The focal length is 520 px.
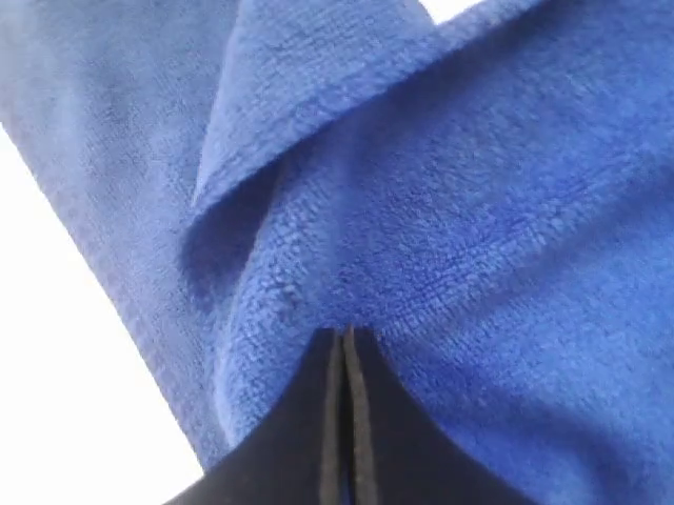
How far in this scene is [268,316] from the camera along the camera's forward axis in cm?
11.3

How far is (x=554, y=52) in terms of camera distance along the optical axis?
0.390 feet

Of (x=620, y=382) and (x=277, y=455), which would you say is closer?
(x=277, y=455)

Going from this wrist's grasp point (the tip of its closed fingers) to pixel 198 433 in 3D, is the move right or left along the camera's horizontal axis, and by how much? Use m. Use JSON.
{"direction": "left", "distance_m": 0.034}

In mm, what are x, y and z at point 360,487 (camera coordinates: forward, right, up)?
(62, 3, -31)

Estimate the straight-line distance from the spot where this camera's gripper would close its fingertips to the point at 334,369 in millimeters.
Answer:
25

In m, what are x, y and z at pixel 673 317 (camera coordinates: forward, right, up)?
(0.113, 0.073, -0.019)

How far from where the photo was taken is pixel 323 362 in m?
0.098

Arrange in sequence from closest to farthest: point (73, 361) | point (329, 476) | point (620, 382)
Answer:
point (329, 476) → point (620, 382) → point (73, 361)

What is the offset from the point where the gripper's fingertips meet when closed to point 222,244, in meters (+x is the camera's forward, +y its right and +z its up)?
(0.004, -0.028, 0.028)

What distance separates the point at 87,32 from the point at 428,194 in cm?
10.2

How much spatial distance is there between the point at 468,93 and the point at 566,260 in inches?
1.72

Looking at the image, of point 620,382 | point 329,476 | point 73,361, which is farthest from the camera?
point 73,361

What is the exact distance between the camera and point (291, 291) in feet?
0.372

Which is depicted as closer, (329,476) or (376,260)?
(329,476)

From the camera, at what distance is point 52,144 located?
0.457 ft

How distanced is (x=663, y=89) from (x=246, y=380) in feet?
0.368

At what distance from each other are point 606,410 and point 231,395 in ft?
0.261

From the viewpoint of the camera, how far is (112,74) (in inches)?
5.47

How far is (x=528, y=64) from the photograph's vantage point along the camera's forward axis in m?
0.119

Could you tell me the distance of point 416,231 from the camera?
0.118 metres

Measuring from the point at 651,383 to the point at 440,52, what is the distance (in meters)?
0.084

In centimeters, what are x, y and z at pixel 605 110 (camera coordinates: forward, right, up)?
(11.8, 6.1, 2.7)

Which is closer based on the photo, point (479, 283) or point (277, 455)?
point (277, 455)

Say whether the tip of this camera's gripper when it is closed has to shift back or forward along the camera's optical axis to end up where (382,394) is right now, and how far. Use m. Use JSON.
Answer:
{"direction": "back", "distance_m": 0.033}

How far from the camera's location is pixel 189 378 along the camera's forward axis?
0.411 feet

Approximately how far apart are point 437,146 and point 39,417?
13.2cm
